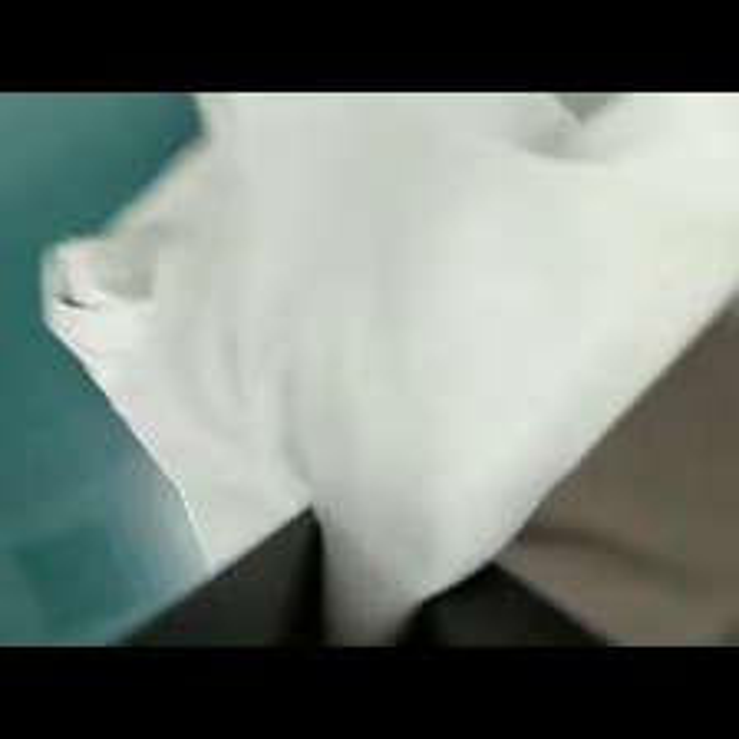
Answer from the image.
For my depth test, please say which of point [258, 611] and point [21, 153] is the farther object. point [21, 153]
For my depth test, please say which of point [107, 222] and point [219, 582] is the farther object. point [107, 222]
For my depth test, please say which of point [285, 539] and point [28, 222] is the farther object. point [28, 222]
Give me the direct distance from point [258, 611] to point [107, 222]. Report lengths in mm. about 369 mm
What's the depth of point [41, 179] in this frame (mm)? about 446 mm
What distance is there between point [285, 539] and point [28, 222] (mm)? about 372 mm
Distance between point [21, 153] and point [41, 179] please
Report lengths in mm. about 21 mm
